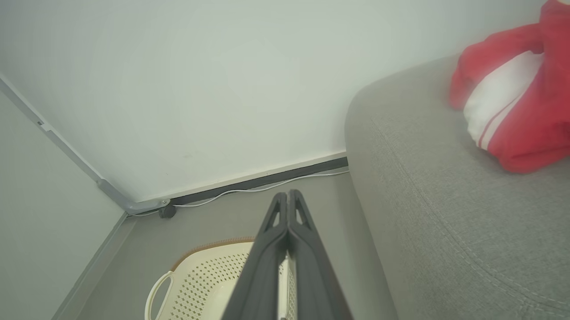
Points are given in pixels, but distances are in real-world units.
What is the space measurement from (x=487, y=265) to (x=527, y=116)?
5.47 inches

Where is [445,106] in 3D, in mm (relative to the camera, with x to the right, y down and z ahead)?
(229, -101, 305)

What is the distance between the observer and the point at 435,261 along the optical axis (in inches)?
8.31

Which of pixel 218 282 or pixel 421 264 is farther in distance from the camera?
pixel 218 282

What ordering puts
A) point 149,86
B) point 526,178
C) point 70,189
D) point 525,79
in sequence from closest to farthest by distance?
1. point 526,178
2. point 525,79
3. point 149,86
4. point 70,189

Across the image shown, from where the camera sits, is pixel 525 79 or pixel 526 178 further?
pixel 525 79

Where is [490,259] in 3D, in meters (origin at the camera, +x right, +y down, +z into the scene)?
(0.170, 0.068, 0.172)

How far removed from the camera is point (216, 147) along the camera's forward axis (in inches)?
31.59

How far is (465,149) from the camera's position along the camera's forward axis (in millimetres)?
240

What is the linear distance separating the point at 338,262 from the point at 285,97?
0.50 meters

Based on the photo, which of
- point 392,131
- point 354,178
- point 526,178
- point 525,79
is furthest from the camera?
point 354,178

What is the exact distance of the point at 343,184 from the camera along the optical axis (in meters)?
0.77

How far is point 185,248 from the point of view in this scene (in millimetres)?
770

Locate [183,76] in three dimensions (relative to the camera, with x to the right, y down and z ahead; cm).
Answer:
(-29.5, -29.6, 63.7)

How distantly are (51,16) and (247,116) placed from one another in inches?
22.42

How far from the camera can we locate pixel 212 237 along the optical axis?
767mm

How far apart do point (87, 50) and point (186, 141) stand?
1.184 feet

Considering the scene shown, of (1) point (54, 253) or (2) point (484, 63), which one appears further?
(1) point (54, 253)

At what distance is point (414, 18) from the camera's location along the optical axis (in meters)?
0.54

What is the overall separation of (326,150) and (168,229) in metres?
0.70

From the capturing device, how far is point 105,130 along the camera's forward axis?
753 millimetres

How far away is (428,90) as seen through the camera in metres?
0.35

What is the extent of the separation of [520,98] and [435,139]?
3.43 inches
